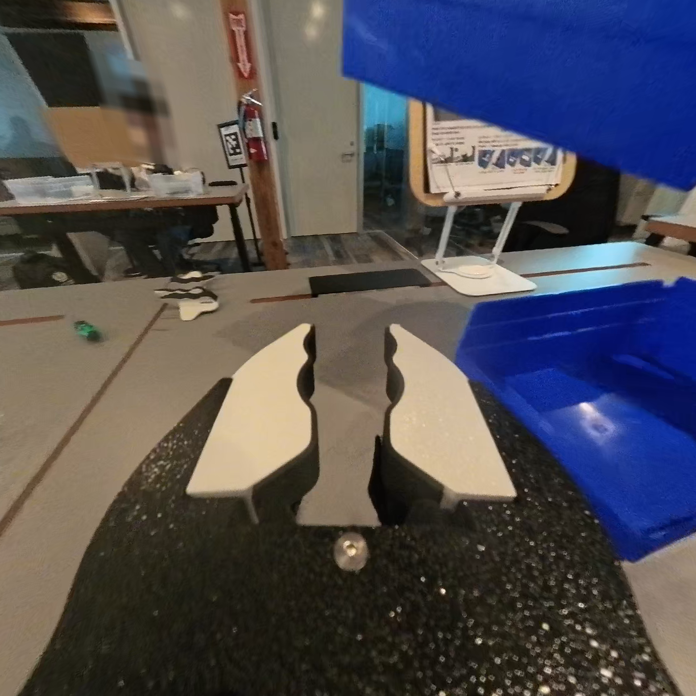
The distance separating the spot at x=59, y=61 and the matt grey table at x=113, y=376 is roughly 1.71 m.
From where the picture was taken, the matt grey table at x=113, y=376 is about 0.37 m away.
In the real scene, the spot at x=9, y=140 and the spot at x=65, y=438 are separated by 4.49 m, point to point.
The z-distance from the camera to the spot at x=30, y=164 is 2.97 m.
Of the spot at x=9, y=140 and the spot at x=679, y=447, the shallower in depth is the spot at x=679, y=447.
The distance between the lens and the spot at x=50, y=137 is 2.89 m.
